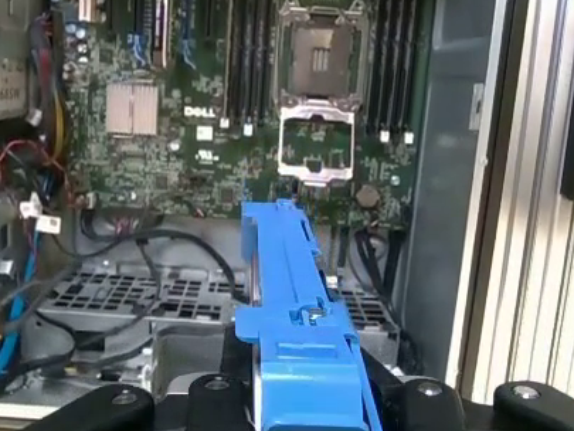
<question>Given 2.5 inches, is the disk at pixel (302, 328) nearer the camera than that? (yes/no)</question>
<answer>no</answer>
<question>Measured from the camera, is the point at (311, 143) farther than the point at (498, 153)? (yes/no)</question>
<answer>yes</answer>
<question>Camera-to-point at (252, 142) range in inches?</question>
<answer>approx. 19.1 inches</answer>
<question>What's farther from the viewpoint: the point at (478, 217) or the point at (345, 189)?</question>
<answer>the point at (345, 189)</answer>
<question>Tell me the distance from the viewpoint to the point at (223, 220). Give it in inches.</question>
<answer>approx. 20.1 inches</answer>
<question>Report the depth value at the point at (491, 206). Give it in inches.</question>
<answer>approx. 14.1 inches</answer>
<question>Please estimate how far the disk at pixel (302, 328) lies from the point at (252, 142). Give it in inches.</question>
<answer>approx. 14.0 inches</answer>
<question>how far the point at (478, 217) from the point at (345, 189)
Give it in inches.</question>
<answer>approx. 6.2 inches</answer>
